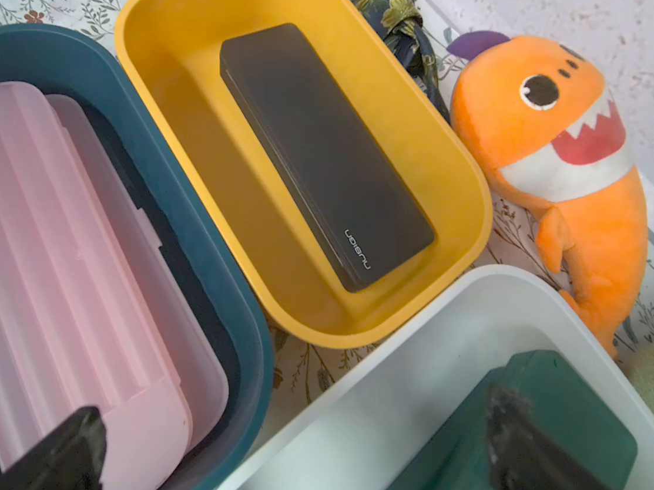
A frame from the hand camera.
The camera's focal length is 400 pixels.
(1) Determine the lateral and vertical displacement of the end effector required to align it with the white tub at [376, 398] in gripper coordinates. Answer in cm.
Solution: right by 4.9 cm, down by 12.3 cm
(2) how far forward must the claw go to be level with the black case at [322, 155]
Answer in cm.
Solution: 20.0 cm
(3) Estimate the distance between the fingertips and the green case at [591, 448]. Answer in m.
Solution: 0.213 m
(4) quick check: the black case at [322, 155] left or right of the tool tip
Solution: right
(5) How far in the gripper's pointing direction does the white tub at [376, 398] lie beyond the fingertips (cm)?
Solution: 10.9 cm
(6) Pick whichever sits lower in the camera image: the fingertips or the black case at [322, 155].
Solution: the fingertips
